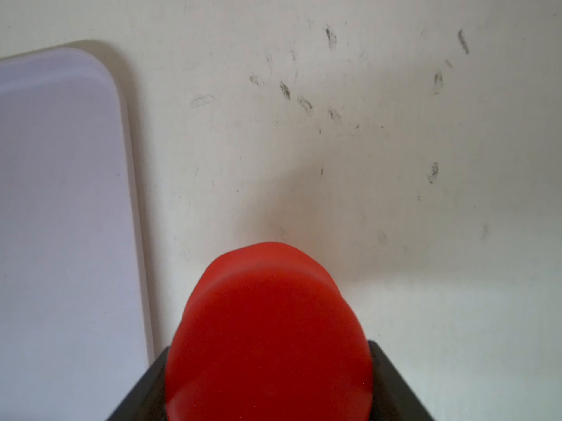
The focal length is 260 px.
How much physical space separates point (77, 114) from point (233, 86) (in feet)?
0.325

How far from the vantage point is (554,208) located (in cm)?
15.0

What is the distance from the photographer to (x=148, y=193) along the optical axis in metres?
0.153

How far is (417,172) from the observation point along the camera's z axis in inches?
5.97

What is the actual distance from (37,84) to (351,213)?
20.8 cm

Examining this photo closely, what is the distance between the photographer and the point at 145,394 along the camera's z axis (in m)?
0.069

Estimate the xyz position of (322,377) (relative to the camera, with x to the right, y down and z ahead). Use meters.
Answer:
(0.011, 0.042, 0.071)

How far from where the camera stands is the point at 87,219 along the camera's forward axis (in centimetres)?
15.1

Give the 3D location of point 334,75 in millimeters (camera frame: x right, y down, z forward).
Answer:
(30, -73, 154)

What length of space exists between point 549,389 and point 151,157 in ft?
0.816

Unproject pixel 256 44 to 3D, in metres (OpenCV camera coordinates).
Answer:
(-0.015, -0.092, 0.155)

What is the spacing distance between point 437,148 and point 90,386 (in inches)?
9.48

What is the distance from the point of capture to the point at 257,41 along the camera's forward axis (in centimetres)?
15.5

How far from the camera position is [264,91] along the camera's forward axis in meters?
0.154

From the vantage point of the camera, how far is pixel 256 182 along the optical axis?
153 millimetres

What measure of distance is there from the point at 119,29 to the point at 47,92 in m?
0.059

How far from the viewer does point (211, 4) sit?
156 mm

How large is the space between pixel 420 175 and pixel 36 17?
255 millimetres
